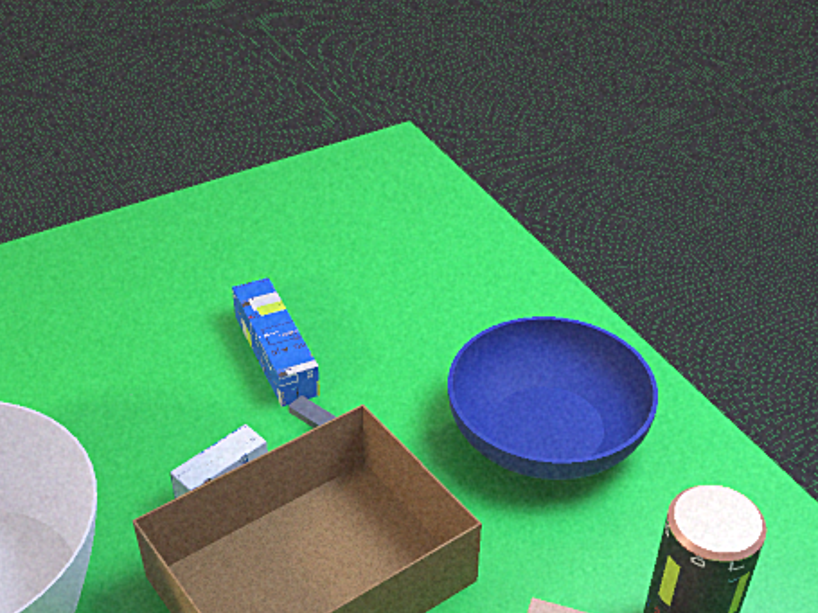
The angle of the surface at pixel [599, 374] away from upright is 47°.
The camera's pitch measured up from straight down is 50°.
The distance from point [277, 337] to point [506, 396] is 21 cm.
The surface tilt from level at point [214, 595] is 0°.
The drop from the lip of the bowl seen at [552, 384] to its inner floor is 5 cm.
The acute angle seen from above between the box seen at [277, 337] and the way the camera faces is 24°.
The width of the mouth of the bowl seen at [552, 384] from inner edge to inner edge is 17 cm.
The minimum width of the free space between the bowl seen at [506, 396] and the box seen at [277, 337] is 12 cm.
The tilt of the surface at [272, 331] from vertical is 90°.
